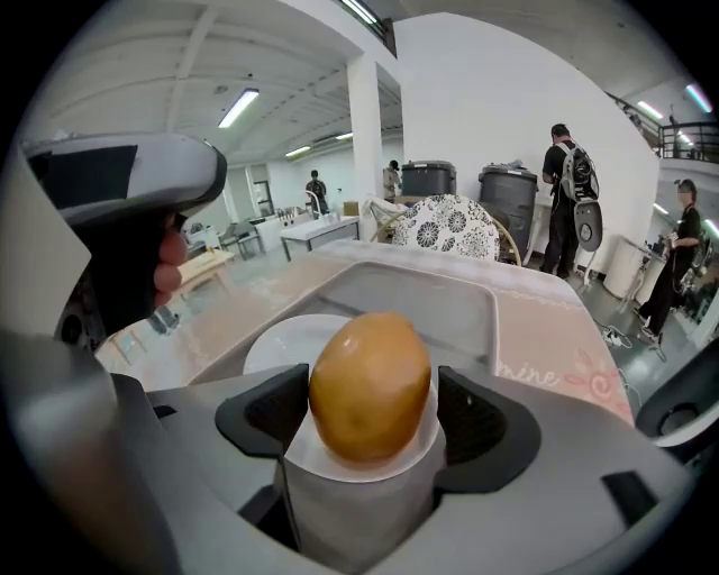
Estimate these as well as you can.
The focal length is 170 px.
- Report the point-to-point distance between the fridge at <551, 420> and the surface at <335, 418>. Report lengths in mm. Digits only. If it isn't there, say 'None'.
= None
- Point to the food, then give the depth in mm. If it isn't there, say 'None'.
= <370, 384>, 64 mm
